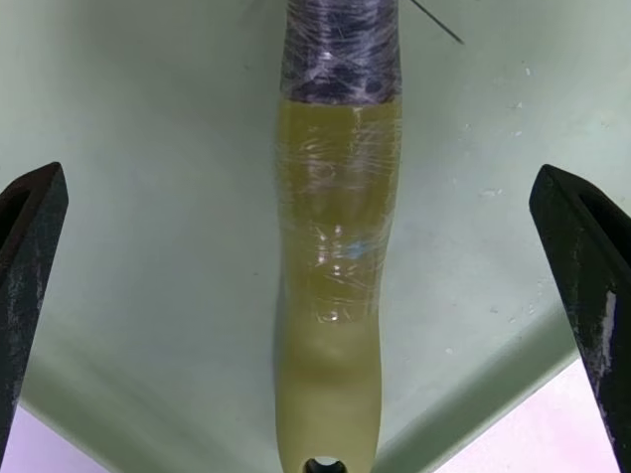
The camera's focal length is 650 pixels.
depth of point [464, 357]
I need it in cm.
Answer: 19.0 cm
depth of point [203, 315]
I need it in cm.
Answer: 18.1 cm
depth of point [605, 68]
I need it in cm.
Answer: 16.4 cm
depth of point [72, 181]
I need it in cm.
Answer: 16.5 cm
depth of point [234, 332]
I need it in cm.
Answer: 18.4 cm
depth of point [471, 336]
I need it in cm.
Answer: 18.8 cm
